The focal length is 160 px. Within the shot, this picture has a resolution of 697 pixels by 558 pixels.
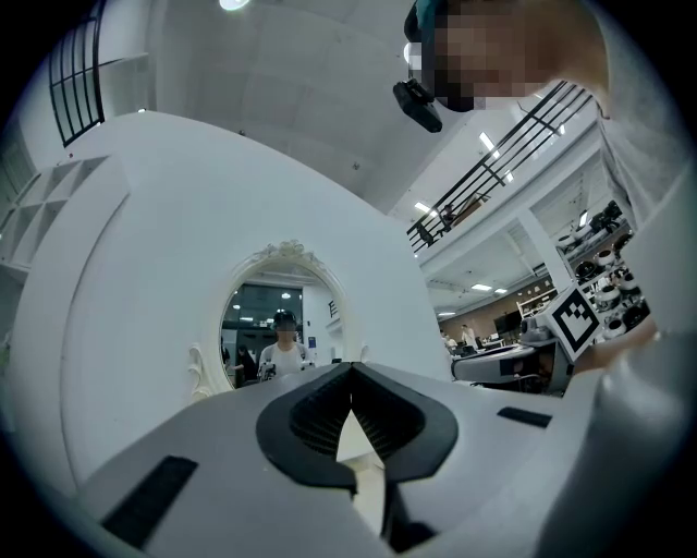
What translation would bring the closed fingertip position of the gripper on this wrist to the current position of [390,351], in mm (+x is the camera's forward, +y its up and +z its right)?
(580, -267, 182)

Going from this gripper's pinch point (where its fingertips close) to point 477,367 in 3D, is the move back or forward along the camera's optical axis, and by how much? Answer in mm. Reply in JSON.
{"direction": "forward", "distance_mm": 42}

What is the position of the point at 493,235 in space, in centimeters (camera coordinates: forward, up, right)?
(216.4, 73.9, 243.6)

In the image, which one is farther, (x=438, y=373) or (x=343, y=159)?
(x=343, y=159)

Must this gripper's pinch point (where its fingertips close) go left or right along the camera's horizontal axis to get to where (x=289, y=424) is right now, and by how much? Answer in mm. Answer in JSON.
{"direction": "left", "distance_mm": 29}

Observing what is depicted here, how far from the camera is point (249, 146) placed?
35.91 inches

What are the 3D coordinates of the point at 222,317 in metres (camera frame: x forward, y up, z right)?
(0.462, -0.125, -0.416)

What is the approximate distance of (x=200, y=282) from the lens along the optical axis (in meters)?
0.449

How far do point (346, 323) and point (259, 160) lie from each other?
45.57 inches

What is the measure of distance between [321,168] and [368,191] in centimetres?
146.2

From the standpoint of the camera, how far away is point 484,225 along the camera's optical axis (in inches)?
82.61

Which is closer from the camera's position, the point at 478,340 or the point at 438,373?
the point at 438,373

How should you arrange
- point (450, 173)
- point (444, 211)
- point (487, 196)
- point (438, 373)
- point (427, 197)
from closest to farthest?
point (438, 373) < point (487, 196) < point (444, 211) < point (450, 173) < point (427, 197)

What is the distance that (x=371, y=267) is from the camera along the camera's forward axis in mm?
881

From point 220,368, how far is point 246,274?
12.97 inches

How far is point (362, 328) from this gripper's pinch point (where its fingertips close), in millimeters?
584

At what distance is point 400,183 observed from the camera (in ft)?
13.568

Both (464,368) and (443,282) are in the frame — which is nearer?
(464,368)

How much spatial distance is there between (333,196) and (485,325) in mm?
7254

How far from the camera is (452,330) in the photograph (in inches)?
241.11

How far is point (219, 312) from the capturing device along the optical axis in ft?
1.479

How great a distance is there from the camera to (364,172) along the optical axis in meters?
3.916

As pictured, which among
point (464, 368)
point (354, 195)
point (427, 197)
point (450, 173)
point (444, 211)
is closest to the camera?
point (464, 368)

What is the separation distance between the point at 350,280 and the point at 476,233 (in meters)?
2.667

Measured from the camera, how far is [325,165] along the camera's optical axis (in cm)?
370.3

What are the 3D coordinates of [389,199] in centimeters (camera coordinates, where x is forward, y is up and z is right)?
(461.8, 243.7, 125.5)

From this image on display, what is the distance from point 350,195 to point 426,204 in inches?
180.69
